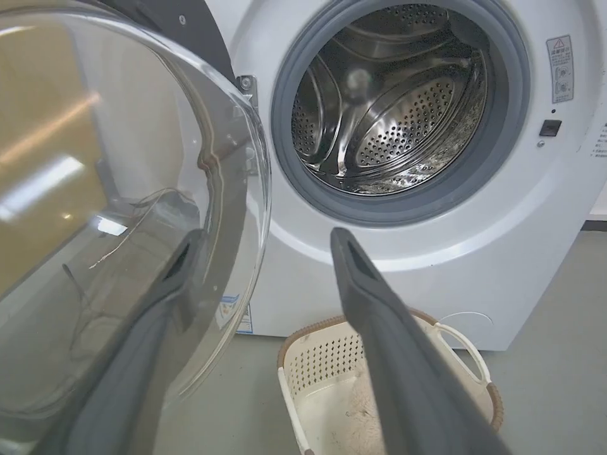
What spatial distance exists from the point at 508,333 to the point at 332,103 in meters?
0.637

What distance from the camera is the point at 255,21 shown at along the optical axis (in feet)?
1.212

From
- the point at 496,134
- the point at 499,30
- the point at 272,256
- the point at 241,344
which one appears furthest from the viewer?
the point at 241,344

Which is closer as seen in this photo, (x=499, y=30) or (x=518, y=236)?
(x=499, y=30)

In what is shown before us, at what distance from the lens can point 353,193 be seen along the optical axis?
541mm

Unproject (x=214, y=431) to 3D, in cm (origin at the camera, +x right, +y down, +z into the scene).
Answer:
(-16.2, 37.1, 54.3)

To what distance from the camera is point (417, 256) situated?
0.555 m

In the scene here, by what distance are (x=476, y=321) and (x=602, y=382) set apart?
0.308 metres

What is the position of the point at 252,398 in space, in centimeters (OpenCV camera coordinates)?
(-10.1, 33.6, 59.8)

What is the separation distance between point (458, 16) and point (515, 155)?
8.19 inches

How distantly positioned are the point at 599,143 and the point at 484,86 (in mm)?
167

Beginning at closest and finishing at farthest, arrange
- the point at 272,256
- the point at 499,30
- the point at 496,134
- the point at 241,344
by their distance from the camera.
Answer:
1. the point at 499,30
2. the point at 496,134
3. the point at 272,256
4. the point at 241,344

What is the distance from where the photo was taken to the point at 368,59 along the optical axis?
28.64 inches

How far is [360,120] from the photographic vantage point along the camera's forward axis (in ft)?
2.637

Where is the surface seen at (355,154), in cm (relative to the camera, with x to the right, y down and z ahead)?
(13.9, -19.9, 85.7)

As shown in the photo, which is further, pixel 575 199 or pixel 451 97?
pixel 451 97

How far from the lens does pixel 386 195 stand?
1.773 feet

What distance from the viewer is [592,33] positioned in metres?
0.359

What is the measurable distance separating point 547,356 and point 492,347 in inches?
5.53

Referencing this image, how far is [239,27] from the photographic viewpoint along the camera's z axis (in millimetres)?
362

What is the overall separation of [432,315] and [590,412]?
13.49 inches

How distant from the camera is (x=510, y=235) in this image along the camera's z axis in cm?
50.8

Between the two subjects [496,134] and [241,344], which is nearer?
[496,134]
